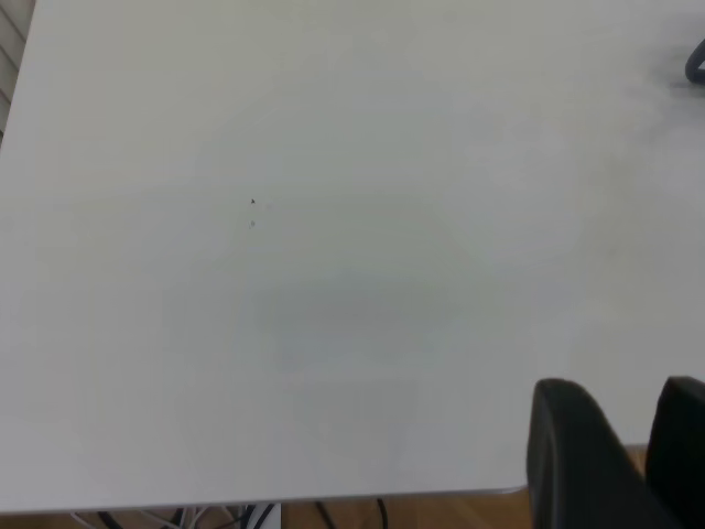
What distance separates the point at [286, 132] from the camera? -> 56.7 centimeters.
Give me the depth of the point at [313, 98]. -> 58.2 centimeters.
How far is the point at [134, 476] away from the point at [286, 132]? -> 29.2 centimeters.
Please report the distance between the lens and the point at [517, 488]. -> 44.4 centimeters.
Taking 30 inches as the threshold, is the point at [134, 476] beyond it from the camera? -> No.
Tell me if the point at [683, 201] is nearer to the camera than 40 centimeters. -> No.
